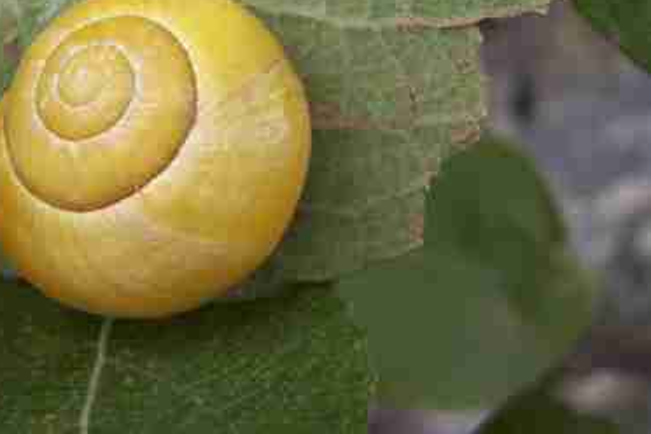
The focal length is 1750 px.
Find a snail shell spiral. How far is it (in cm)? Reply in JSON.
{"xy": [144, 151], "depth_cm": 9.8}
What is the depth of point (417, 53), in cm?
10.3
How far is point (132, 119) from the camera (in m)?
0.10
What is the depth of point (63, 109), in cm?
9.8
